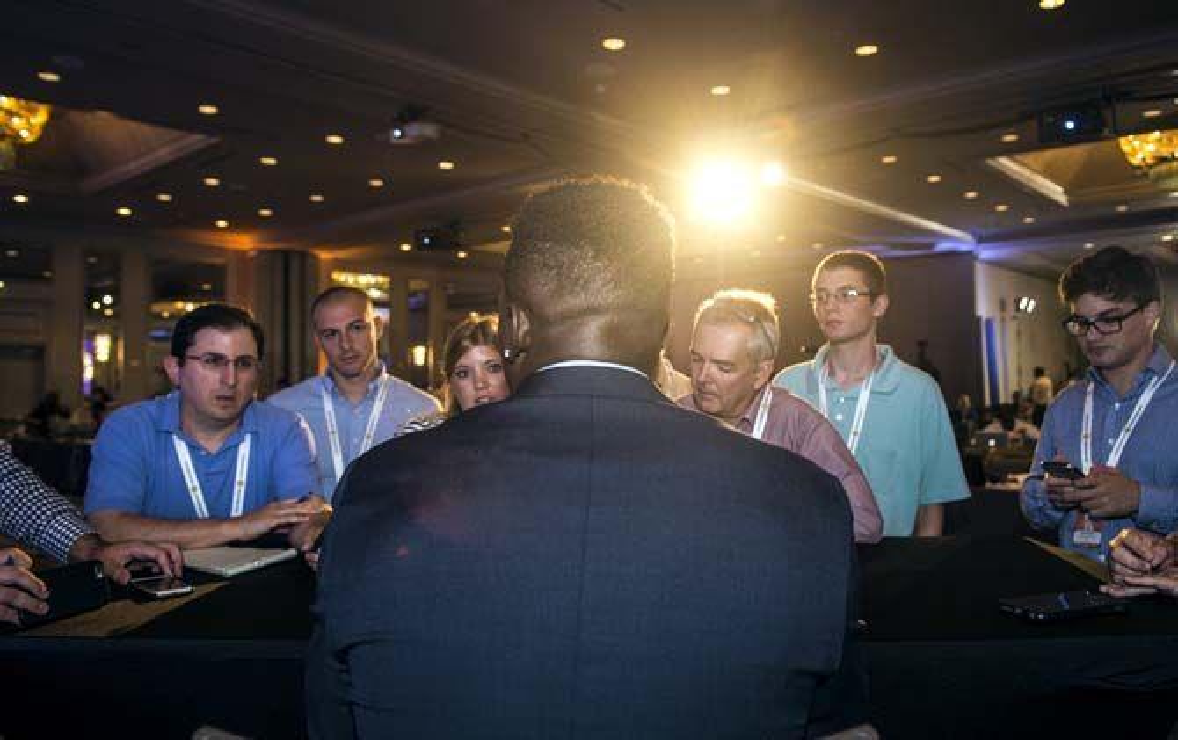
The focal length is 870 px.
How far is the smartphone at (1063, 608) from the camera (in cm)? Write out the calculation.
Opposite edges: (1005, 613), (1115, 598)
True span parallel to the image plane ~ 21.0 cm
Span in pixels = sqrt((1115 - 1005)**2 + (613 - 598)**2) = 111 px
Depth = focal length * true span / span in pixels = 870 * 21.0 / 111 = 164.6 cm
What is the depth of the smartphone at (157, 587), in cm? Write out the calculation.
Opposite edges: (133, 589), (192, 585)
True span parallel to the image plane ~ 12.4 cm
Span in pixels = sqrt((192 - 133)**2 + (589 - 585)**2) = 59 px
Depth = focal length * true span / span in pixels = 870 * 12.4 / 59 = 182.8 cm
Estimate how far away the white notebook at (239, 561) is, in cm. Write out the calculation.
Opposite edges: (182, 556), (296, 556)
True span parallel to the image plane ~ 27.8 cm
Span in pixels = 296 - 182 = 114 px
Depth = focal length * true span / span in pixels = 870 * 27.8 / 114 = 212.2 cm
